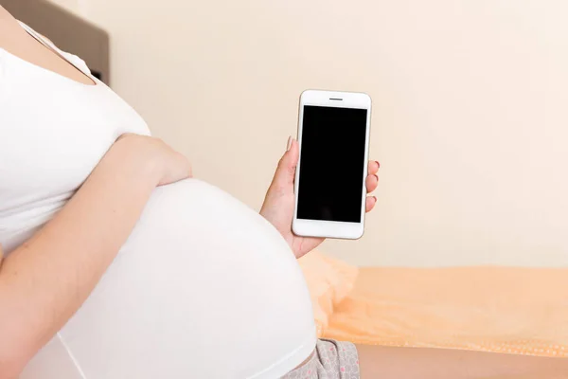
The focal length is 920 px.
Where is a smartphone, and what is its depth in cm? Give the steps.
Location: (331, 164)
Edge pixels: (328, 236), (337, 92)
Size in the image = sqrt((337 - 328)^2 + (236 - 92)^2) = 144 px
True size ≈ 14.0 cm
Distance from the camera = focal length * true size / size in the image = 920 * 14.0 / 144 = 89.4 cm
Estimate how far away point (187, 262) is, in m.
0.653
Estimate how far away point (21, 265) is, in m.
0.595
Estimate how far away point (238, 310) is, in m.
0.656
